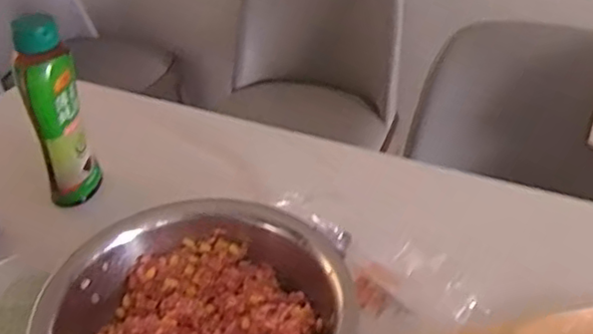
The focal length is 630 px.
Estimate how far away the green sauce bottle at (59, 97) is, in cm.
80.1
